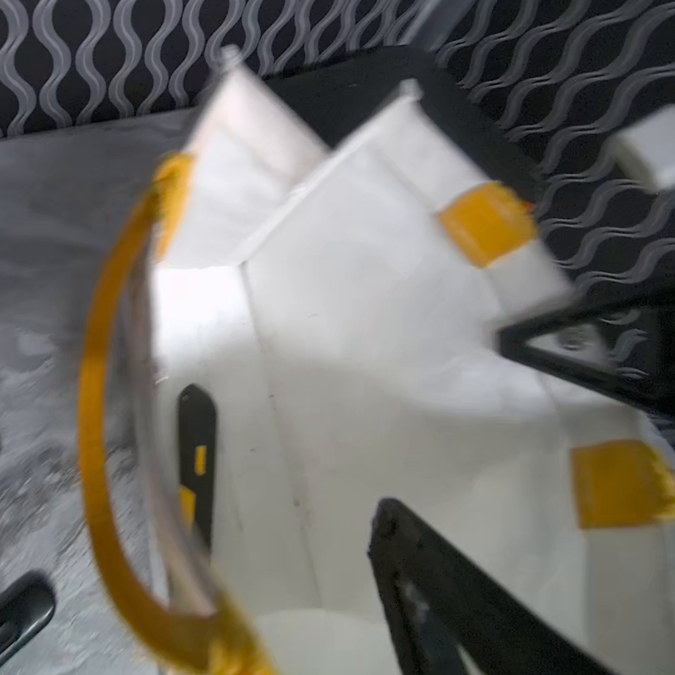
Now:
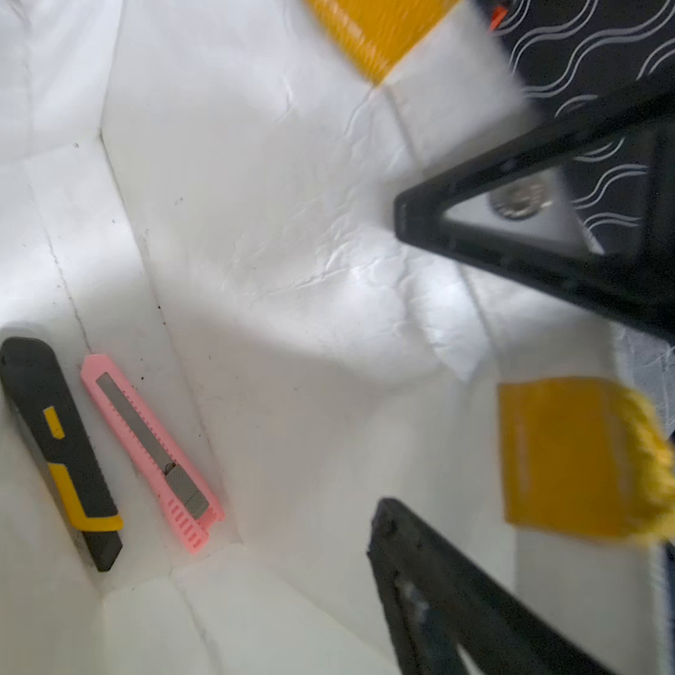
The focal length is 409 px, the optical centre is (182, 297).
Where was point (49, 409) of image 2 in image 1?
[201, 447]
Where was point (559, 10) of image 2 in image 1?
[569, 220]
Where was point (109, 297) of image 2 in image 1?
[235, 378]
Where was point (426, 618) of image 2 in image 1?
on the gripper
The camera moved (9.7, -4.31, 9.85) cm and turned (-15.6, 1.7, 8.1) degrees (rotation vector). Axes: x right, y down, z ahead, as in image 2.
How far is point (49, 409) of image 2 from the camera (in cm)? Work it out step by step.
Same point in image 1: (201, 447)
Lens distortion: small, but non-square pixels can throw off triangulation
Depth by eye ~ 26.3 cm
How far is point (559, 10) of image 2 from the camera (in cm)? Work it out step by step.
Same point in image 1: (569, 220)
Lens distortion: small, but non-square pixels can throw off triangulation
Depth by eye ~ 40.4 cm
